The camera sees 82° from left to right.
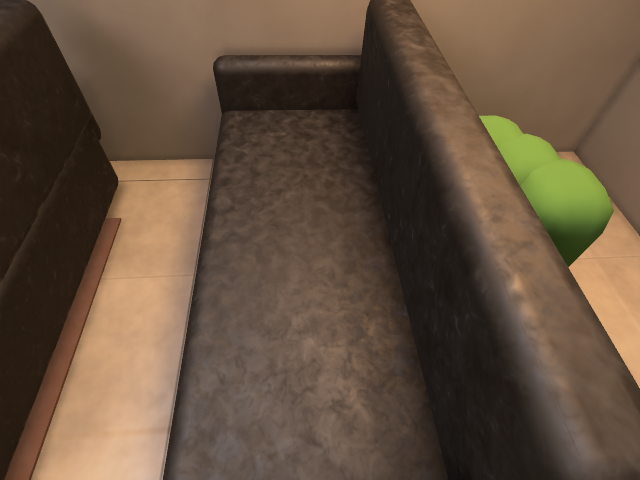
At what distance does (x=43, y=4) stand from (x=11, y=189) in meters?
0.760

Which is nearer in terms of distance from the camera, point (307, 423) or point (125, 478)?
point (307, 423)

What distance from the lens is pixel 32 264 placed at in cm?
111.1

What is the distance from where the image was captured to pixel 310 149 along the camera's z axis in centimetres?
138.6

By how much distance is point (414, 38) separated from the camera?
3.360 feet

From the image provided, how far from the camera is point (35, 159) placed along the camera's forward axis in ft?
3.601

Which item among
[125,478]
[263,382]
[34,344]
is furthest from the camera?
[34,344]

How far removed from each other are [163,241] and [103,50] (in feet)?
2.532

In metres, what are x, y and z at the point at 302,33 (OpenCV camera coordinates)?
(-0.068, -0.803, 1.427)

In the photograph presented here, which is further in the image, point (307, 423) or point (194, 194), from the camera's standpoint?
point (194, 194)

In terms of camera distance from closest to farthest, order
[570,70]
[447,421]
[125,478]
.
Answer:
[447,421], [125,478], [570,70]

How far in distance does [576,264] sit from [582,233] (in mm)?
898

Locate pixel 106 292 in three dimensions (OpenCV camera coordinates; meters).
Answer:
(-0.799, 0.196, 1.374)

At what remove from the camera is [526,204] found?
0.637m

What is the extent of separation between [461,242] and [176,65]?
4.561 feet

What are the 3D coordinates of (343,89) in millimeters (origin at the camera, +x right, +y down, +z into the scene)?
(95, -610, 1489)

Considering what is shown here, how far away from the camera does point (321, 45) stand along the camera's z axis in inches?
57.80

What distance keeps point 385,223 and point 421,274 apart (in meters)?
0.377

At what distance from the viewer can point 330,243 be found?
111.0 cm

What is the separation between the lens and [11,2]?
1.087 metres

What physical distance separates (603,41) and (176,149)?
6.403 feet

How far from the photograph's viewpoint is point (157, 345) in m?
1.254

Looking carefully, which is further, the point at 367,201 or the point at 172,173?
the point at 172,173
